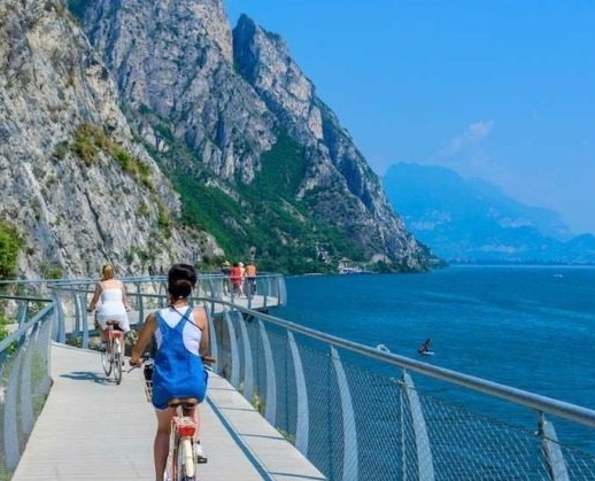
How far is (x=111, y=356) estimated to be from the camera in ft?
47.0

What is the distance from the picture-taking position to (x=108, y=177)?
61.6 metres

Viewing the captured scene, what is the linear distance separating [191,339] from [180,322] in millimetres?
144

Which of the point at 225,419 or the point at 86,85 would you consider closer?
the point at 225,419

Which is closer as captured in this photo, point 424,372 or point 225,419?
point 424,372

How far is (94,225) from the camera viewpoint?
184 ft

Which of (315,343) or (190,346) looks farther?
(315,343)

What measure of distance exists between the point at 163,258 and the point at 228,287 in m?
33.0

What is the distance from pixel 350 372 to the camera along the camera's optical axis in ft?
24.0

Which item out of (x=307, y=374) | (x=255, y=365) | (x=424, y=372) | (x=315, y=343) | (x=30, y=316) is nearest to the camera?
(x=424, y=372)

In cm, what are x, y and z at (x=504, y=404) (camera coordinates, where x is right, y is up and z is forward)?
(554, -440, 2396)

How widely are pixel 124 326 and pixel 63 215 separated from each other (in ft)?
132

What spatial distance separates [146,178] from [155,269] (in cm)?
981

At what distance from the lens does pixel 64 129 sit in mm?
55952

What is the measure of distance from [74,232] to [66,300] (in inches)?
1092

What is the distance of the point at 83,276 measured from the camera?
51.2 m

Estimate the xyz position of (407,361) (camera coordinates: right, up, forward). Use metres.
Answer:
(0.71, -0.78, 5.80)

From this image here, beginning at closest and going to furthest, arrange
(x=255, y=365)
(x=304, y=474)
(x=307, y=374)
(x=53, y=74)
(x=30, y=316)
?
1. (x=304, y=474)
2. (x=307, y=374)
3. (x=255, y=365)
4. (x=30, y=316)
5. (x=53, y=74)

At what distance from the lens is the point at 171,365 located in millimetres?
6238

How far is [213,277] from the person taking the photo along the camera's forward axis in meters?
32.7

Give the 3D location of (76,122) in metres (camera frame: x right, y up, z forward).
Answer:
(-14.63, 7.81, 58.89)

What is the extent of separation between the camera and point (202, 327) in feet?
20.8

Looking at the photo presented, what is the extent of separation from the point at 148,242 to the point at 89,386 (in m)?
54.1
